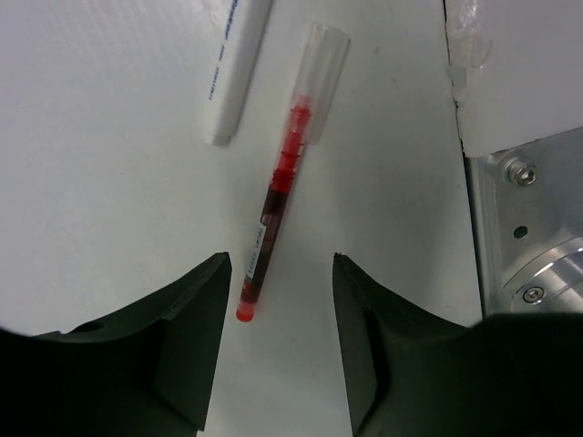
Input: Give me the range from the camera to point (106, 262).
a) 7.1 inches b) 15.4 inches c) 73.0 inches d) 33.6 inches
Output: a
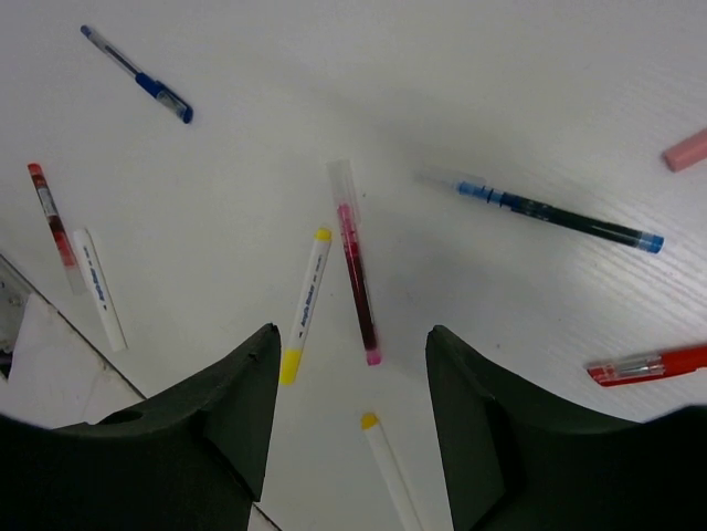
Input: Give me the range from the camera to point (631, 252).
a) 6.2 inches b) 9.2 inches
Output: b
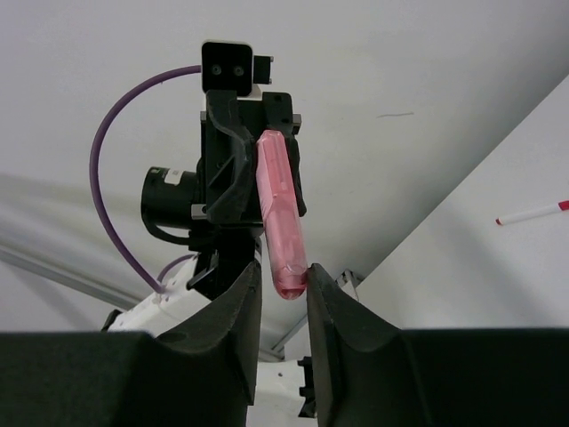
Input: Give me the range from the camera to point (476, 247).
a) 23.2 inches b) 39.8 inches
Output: a
